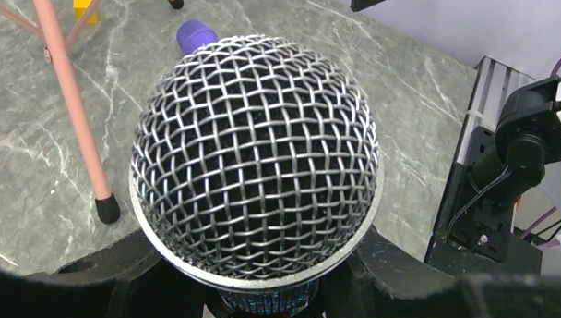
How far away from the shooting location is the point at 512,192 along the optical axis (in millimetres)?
452

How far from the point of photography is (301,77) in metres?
0.08

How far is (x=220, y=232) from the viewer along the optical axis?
3.00 inches

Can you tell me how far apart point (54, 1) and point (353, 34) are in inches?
17.48

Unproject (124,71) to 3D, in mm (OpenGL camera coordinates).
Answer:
(-196, 110, -499)

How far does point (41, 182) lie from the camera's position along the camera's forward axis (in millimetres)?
394

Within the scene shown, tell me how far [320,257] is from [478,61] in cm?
72.6

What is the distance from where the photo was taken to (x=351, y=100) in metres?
0.09

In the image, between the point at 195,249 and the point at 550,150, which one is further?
the point at 550,150

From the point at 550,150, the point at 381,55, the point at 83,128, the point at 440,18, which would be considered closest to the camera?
the point at 83,128

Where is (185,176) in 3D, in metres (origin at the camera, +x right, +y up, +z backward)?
(-0.018, -0.003, -0.077)

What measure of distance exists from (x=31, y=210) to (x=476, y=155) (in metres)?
0.52

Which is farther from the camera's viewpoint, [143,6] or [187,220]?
[143,6]

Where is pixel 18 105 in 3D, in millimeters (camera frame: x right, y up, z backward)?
(-289, 59, -439)

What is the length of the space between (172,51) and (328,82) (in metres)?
0.50

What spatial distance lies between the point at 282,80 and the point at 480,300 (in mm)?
57

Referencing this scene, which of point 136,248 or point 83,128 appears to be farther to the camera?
point 83,128

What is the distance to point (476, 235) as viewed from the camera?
0.45 meters

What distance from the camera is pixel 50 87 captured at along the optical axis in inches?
18.18

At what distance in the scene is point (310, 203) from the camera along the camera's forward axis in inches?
3.04

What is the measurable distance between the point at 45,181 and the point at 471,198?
1.542ft

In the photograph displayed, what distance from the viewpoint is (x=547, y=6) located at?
0.59 meters

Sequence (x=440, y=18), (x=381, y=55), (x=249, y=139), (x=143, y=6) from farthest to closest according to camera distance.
(x=440, y=18), (x=381, y=55), (x=143, y=6), (x=249, y=139)
